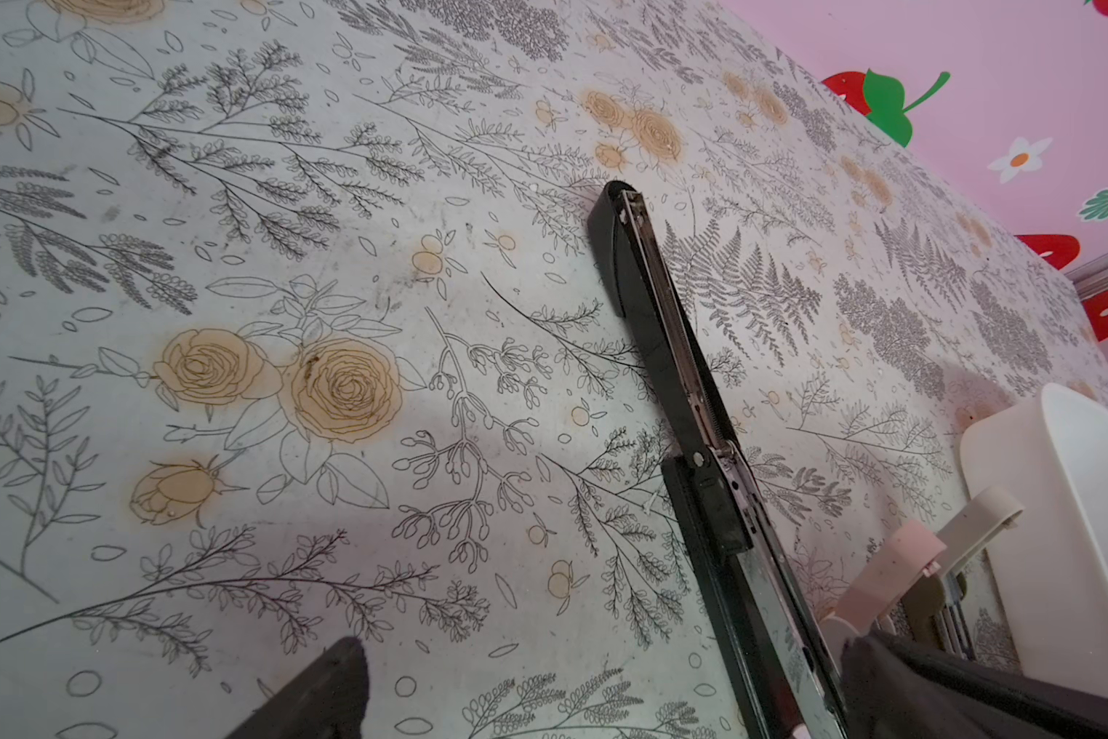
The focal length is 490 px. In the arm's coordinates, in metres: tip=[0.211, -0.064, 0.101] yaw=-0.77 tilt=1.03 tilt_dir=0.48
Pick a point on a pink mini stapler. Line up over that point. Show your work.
Pink mini stapler: at (890, 569)
Where the gripper would land: (472, 663)
Gap right in the picture ≈ 0.167 m
Gap up in the picture ≈ 0.032 m
Picture right, in the arm's axes = (cos(yaw), sin(yaw)) = (cos(-0.77), sin(-0.77)) = (0.718, -0.696)
Picture up, in the arm's axes = (-sin(yaw), cos(yaw)) = (0.696, 0.718)
Move = gap right · picture right + gap up · picture up = 0.167 · (0.718, -0.696) + 0.032 · (0.696, 0.718) = (0.142, -0.093) m
Target = tip + move = (0.211, -0.064) + (0.142, -0.093) = (0.353, -0.157) m
Length of the move = √(0.142² + (-0.093)²) = 0.170 m
Already lined up (within 0.02 m)? 0.170 ≥ 0.02, so no
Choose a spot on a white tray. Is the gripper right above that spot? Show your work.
White tray: at (1080, 531)
Where the gripper would land: (472, 663)
Gap right in the picture ≈ 0.342 m
Gap up in the picture ≈ 0.061 m
Picture right, in the arm's axes = (cos(yaw), sin(yaw)) = (cos(-0.77), sin(-0.77)) = (0.718, -0.696)
Picture up, in the arm's axes = (-sin(yaw), cos(yaw)) = (0.696, 0.718)
Move = gap right · picture right + gap up · picture up = 0.342 · (0.718, -0.696) + 0.061 · (0.696, 0.718) = (0.288, -0.194) m
Target = tip + move = (0.211, -0.064) + (0.288, -0.194) = (0.499, -0.258) m
Length of the move = √(0.288² + (-0.194)²) = 0.347 m
Lined up (within 0.02 m)? 0.347 ≥ 0.02, so no
